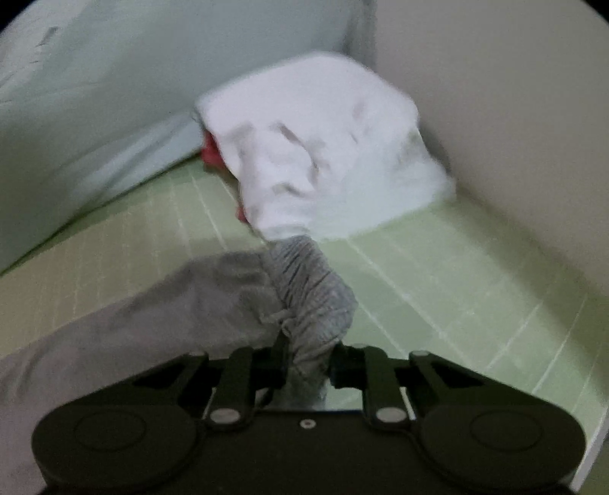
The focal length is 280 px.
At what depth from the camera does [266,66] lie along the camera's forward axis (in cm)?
37.3

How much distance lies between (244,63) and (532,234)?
47.3 cm

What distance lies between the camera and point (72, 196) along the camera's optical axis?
33.3 centimetres

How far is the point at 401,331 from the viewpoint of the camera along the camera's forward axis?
20.9 centimetres

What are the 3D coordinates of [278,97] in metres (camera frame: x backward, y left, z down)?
(-0.312, 0.039, -0.207)

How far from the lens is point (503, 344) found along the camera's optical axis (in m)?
0.189

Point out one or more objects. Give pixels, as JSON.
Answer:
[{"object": "grey garment", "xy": [152, 324]}]

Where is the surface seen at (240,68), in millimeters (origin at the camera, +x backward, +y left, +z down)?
(-358, 108, -302)

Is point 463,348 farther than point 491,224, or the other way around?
point 491,224

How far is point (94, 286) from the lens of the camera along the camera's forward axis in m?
0.253

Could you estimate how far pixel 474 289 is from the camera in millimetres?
233

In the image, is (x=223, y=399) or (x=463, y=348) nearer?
(x=223, y=399)

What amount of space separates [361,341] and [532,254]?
0.790 ft

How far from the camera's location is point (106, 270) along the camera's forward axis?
0.890 ft

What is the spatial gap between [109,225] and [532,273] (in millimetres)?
549

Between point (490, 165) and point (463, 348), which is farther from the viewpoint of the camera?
point (490, 165)

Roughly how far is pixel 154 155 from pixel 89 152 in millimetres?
115

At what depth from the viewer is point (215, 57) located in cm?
32.3
